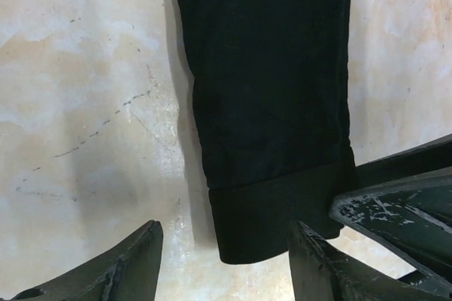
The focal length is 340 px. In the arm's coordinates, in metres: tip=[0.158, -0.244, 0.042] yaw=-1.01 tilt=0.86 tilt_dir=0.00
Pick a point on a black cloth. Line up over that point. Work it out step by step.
Black cloth: at (266, 43)
Spot straight below the gripper: (191, 214)
Error right in the image ≈ 0.028 m
Error up in the image ≈ 0.083 m
Image right, in the arm's axes = (cos(yaw), sin(yaw)) = (cos(-1.01), sin(-1.01)) = (0.532, -0.847)
Image up, in the arm's axes = (-sin(yaw), cos(yaw)) = (0.847, 0.532)
Move = error right × image right + error up × image up = 0.028 × (0.532, -0.847) + 0.083 × (0.847, 0.532) = (0.085, 0.020) m
Goal = tip + move = (0.158, -0.244) + (0.085, 0.020) = (0.243, -0.224) m
Length of the move = √(0.085² + 0.020²) = 0.087 m
Lined up already (within 0.02 m)? 0.087 ≥ 0.02, so no
